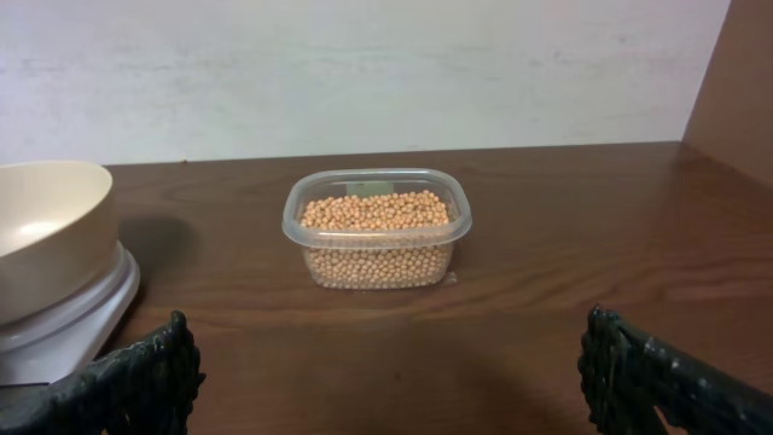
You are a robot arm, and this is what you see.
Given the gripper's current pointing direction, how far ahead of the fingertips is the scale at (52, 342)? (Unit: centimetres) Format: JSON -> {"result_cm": 14.0}
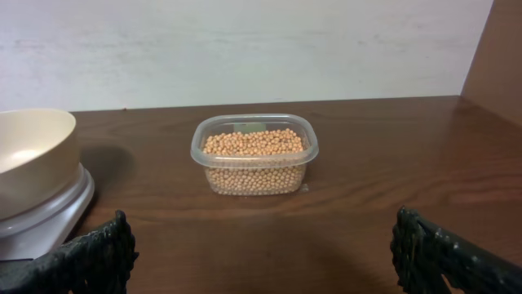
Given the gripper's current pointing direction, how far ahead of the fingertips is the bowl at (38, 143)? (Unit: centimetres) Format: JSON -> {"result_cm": 24.7}
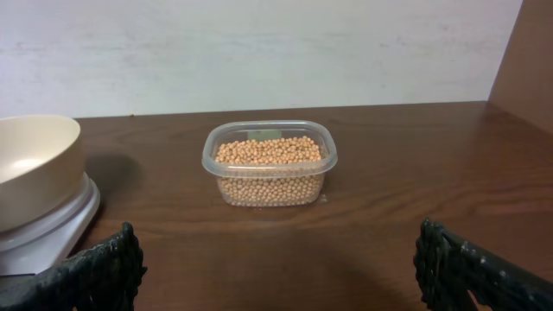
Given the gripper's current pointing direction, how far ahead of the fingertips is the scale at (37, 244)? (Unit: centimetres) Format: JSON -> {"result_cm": 14.0}
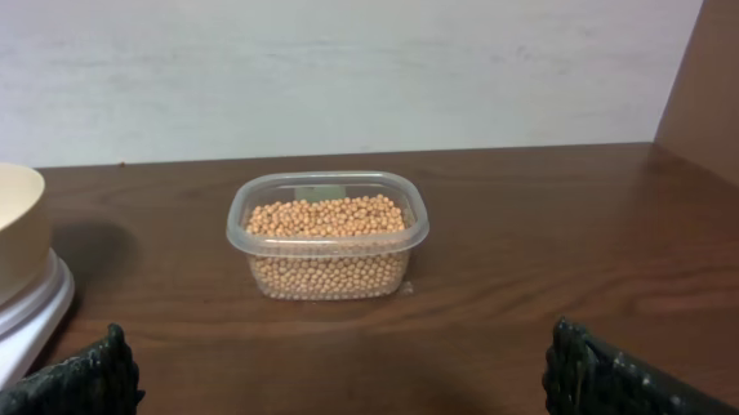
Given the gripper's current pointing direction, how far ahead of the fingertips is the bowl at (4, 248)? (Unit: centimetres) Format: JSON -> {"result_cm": 16.2}
